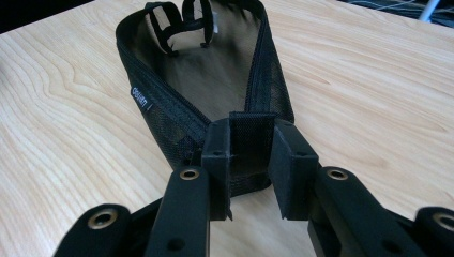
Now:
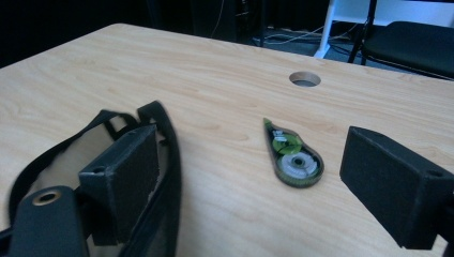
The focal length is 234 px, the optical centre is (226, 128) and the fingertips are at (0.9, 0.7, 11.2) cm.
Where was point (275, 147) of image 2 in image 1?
out of view
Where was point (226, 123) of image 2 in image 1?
[398, 158]
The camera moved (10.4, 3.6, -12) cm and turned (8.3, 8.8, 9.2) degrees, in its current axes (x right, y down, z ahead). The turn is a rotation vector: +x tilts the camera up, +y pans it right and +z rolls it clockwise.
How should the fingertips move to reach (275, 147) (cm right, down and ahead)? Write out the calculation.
In image 1: out of view, so can't triangulate
Estimated depth ≈ 25.3 cm
Right of the camera = (x - centre x) × depth / focal length = (275 - 226) × 25.3 / 234 = 5.3 cm
Down from the camera = (y - centre y) × depth / focal length = (147 - 128) × 25.3 / 234 = 2.1 cm
From the fingertips = (right, down, depth) - fingertips = (5.3, 2.1, 25.3) - (0.9, 0.7, 11.2) = (4.4, 1.4, 14.1) cm
Would the fingertips close on that exact spot? no
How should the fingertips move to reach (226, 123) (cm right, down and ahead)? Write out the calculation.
In image 1: (398, 158)
Lens distortion: small
With the camera's turn undone = (398, 158) rotated by (-8.3, -8.8, -9.2) degrees = (356, 165)
Disparity in x = 356 - 226 = 130 px
Pixels from centre = 356 - 226 = 130 px
Depth = (focal length × move right - pixels from centre × move ahead) / disparity = (234 × 10.4 - 130 × (-12)) / 130 = (2433.6 - (-1560)) / 130 = 3993.6 / 130 = 30.7 cm
Right of the camera = (x - centre x) × depth / focal length = (226 - 226) × 30.7 / 234 = 0.0 cm
Down from the camera = (y - centre y) × depth / focal length = (123 - 128) × 30.7 / 234 = -0.7 cm
From the fingertips = (right, down, depth) - fingertips = (0.0, -0.7, 30.7) - (0.9, 0.7, 11.2) = (-0.9, -1.4, 19.5) cm
Would the fingertips close on that exact spot? no
